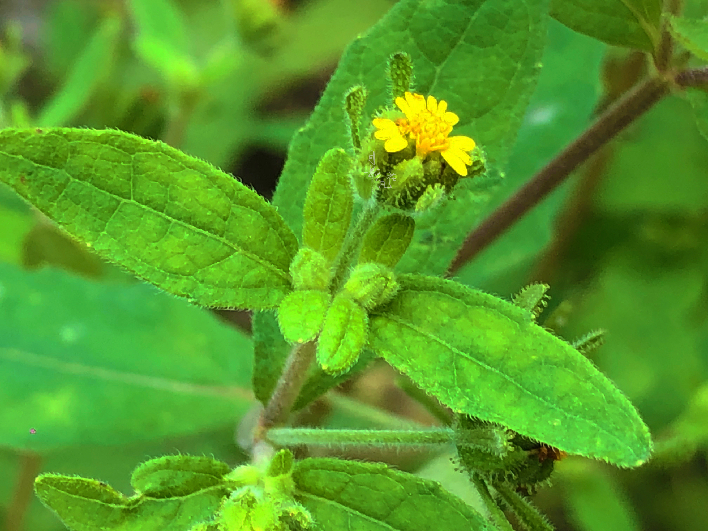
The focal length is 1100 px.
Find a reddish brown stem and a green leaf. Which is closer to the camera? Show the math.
Reddish brown stem: pixel (561, 166), depth ≈ 12.1 cm
Green leaf: pixel (505, 369), depth ≈ 8.3 cm
Depths: 8.3 < 12.1
Closer to the camera: green leaf
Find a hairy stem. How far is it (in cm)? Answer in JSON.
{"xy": [388, 438], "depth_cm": 9.2}
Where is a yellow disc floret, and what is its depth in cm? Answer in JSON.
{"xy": [425, 131], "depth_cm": 8.4}
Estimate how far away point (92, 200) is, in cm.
8.3
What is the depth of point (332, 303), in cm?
8.7
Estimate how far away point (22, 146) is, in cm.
8.1
